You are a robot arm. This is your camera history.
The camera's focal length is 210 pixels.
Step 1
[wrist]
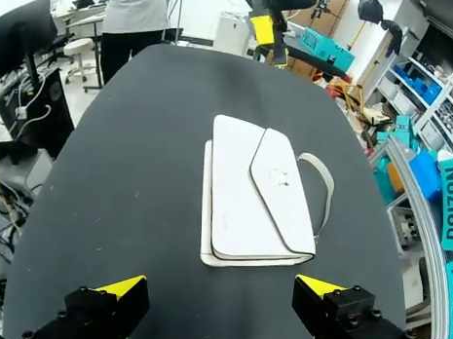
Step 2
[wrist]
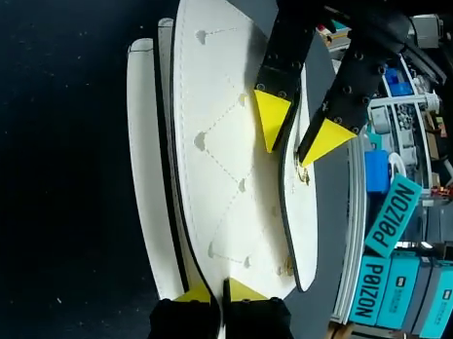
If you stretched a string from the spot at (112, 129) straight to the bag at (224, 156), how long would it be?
65 millimeters.
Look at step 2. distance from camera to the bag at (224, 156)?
101 millimeters.
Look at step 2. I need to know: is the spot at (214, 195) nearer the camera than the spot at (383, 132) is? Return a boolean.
True
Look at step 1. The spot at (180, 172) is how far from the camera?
291 millimeters.
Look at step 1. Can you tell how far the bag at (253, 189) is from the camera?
239 millimeters.
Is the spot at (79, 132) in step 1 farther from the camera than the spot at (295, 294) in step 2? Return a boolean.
True
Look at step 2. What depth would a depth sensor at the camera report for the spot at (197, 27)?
85 millimeters.
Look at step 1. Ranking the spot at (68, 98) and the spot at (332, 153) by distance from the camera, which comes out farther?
The spot at (68, 98).
